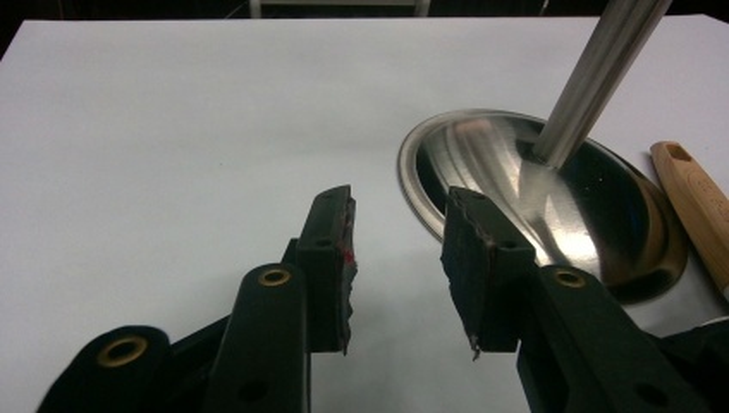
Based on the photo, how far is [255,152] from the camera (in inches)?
7.77

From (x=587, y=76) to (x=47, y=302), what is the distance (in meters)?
0.22

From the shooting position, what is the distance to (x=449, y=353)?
13.0cm

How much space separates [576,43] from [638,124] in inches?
6.31

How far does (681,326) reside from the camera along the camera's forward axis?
0.484 feet

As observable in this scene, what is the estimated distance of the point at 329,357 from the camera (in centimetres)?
12.5

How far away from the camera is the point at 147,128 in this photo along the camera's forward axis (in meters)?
0.20

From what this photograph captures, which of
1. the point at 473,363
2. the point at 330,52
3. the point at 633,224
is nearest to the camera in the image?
the point at 473,363

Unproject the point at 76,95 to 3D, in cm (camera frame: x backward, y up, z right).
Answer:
(-21.5, 6.5, -16.7)

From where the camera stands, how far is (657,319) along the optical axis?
0.488 feet

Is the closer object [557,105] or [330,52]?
[557,105]

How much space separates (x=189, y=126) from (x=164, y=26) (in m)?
0.15

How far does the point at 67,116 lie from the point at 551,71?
35.3 centimetres

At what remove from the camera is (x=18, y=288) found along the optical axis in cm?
12.9

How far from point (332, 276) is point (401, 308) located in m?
0.07

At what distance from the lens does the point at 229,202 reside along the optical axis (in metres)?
0.17

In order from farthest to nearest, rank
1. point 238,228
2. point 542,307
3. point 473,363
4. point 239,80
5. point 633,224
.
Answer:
point 239,80 > point 633,224 > point 238,228 > point 473,363 > point 542,307

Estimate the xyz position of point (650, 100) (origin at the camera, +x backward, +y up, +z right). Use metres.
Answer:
(-0.300, 0.086, 0.232)

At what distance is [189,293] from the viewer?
13.5cm

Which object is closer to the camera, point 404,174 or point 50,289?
point 50,289

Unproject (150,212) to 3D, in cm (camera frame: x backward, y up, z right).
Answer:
(-16.0, -0.2, -9.2)

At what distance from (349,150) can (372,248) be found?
0.07 meters

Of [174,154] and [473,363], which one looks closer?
[473,363]
